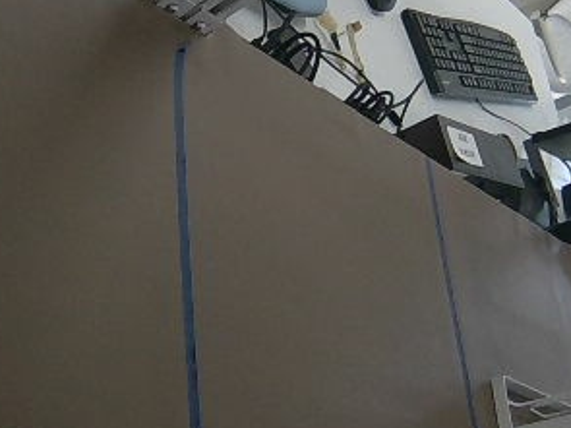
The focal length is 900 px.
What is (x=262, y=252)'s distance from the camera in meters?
0.727

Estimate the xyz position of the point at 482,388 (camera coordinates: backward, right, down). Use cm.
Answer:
(-94.6, 20.0, 17.8)

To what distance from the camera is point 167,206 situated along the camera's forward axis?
653 millimetres

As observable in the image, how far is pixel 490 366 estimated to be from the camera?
38.61 inches

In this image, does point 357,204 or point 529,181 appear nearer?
point 357,204

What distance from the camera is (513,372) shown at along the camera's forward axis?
1018 millimetres

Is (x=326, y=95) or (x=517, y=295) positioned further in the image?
(x=517, y=295)

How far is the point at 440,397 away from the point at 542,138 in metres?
0.510

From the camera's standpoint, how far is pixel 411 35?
1415 millimetres

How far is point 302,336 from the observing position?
2.396 ft

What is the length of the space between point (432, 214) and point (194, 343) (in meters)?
0.448

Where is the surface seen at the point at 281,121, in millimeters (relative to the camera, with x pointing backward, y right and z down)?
(-823, -4, -85)

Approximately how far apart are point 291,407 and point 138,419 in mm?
160

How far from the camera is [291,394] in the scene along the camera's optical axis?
0.692m

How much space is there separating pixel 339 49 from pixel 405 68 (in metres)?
0.184

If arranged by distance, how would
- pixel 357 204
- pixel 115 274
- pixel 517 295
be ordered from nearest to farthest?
1. pixel 115 274
2. pixel 357 204
3. pixel 517 295

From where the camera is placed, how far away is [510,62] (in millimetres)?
1695

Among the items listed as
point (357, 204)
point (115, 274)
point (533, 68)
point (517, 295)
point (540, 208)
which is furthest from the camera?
point (533, 68)

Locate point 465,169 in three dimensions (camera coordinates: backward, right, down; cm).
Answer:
(-122.0, 23.5, -5.9)

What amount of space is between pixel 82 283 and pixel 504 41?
1328mm

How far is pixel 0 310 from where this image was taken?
1.651 ft

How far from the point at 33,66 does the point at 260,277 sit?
243 millimetres

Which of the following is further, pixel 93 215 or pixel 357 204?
pixel 357 204
